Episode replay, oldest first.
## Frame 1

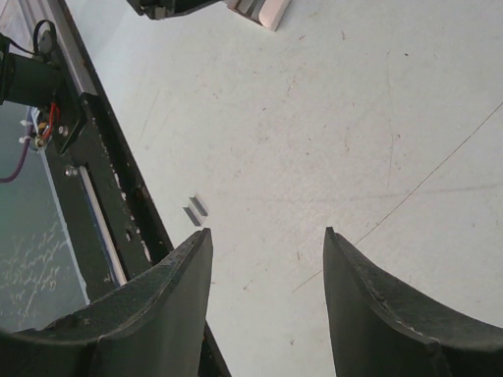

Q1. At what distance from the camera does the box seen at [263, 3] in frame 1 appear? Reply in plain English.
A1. Its depth is about 348 mm.

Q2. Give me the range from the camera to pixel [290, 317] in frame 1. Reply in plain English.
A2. Close to 313 mm.

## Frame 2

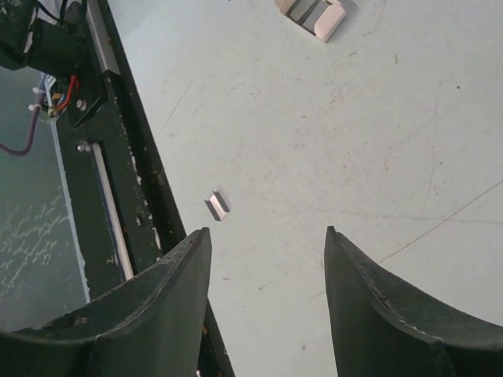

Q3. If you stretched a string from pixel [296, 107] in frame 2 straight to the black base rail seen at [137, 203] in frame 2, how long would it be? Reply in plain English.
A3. Somewhere around 209 mm.

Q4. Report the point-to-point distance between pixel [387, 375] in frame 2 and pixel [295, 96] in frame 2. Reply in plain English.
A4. I get 315 mm.

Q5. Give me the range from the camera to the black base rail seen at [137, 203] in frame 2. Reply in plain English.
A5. 462 mm from the camera.

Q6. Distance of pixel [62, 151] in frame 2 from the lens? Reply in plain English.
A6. The depth is 572 mm.

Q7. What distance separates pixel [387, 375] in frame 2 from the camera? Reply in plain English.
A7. Roughly 70 mm from the viewpoint.

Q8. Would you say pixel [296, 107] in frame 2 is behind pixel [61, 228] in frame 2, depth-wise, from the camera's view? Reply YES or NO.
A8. NO.

